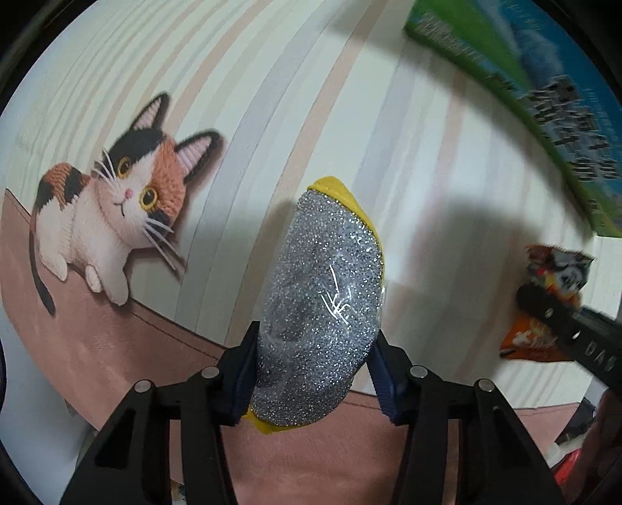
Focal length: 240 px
Judging by eye, pixel 127,127 is 152 millimeters from the camera.
From the lens, pixel 391,394 is about 66 millimeters away.
The distance between the lens and pixel 259,375 is 89 millimeters.
The camera sees pixel 259,353 at a depth of 90 millimeters.
Relative to the camera, pixel 406,399 sits at a depth of 63 millimeters.
